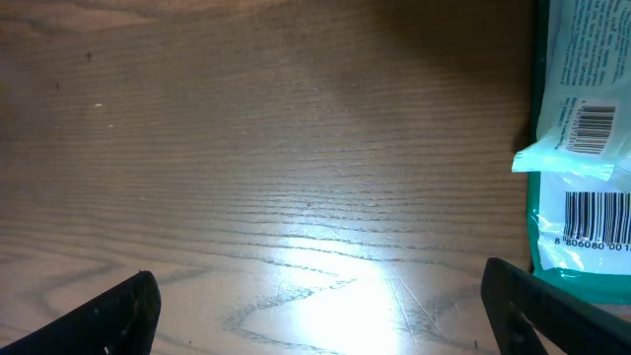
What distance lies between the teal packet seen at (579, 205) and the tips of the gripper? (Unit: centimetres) 16.2
